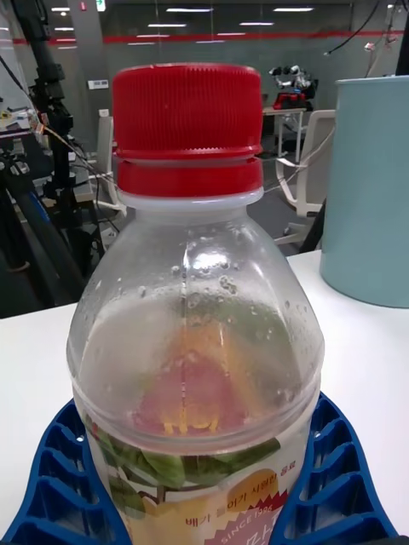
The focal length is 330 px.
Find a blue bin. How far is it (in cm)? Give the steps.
Location: (366, 186)
Opposite edges: (364, 78), (364, 302)
Size in the image = 302 - 78 = 224 px
True size: about 22.6 cm
Distance from the camera = focal length * true size / size in the image = 330 * 22.6 / 224 = 33.3 cm
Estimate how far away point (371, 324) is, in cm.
34.4
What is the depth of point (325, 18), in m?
6.445
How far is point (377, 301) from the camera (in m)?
0.369
